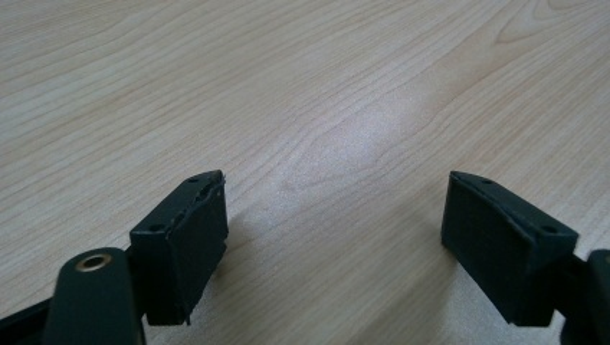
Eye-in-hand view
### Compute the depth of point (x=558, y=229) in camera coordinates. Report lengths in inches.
2.4

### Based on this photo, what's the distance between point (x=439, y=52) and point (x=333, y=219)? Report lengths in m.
0.100

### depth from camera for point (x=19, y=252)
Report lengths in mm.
102

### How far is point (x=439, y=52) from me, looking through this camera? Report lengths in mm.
149

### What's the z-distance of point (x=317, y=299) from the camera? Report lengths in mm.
95

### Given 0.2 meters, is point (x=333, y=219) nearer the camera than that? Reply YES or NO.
YES

